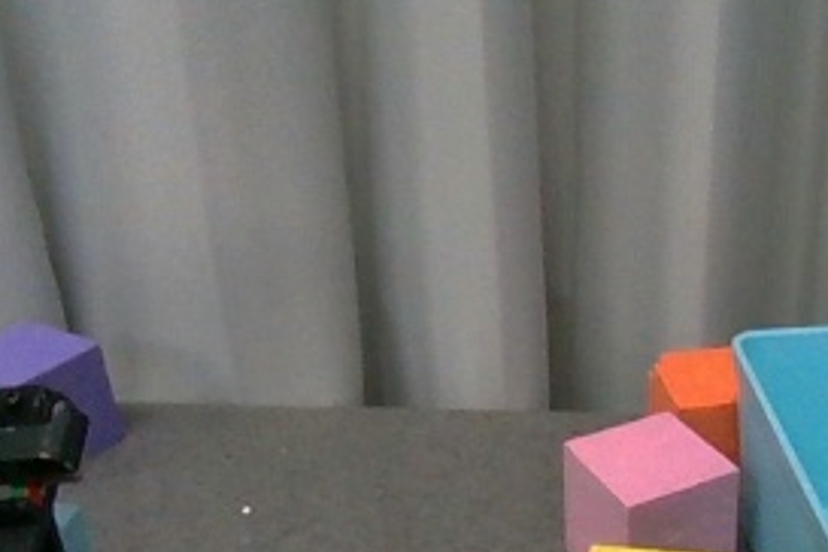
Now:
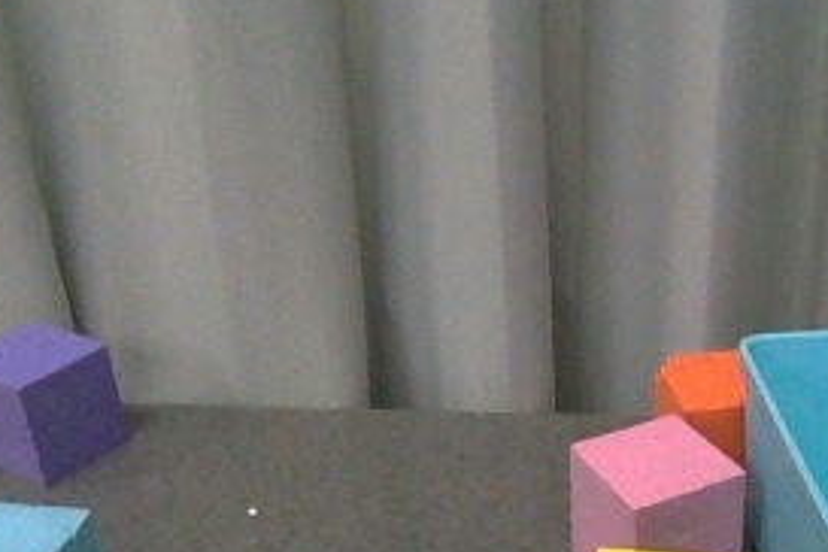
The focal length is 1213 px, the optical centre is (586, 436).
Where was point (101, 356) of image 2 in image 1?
[94, 355]
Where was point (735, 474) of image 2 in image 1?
[729, 471]
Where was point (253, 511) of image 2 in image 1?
[247, 509]
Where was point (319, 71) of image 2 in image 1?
[312, 68]
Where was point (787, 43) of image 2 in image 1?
[780, 40]
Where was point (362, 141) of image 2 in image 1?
[355, 138]
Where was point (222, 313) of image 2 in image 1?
[216, 312]
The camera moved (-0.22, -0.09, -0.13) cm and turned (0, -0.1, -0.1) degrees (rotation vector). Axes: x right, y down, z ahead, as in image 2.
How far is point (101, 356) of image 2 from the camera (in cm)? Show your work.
Match in image 1: (94, 355)
Lens distortion: small
With the camera's turn undone = (94, 355) rotated by (0, 0.1, 0.1) degrees = (97, 354)
Disparity in x = 97 - 101 = -4 px, too small to triangulate
Estimated depth ≈ 65.7 cm
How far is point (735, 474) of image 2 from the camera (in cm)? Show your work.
Match in image 1: (729, 471)
Lens distortion: small
With the camera's turn undone = (729, 471) rotated by (0, 0.1, 0.1) degrees = (731, 471)
Disparity in x = 731 - 735 = -4 px, too small to triangulate
Estimated depth ≈ 53.5 cm
